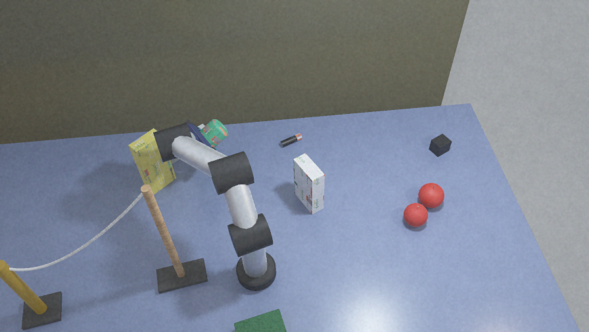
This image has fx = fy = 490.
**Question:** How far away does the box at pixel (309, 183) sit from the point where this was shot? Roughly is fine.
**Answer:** 1.3 meters

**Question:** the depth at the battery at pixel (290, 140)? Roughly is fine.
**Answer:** 1.6 meters

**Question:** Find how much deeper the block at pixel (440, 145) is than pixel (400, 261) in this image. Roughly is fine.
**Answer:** 0.2 meters

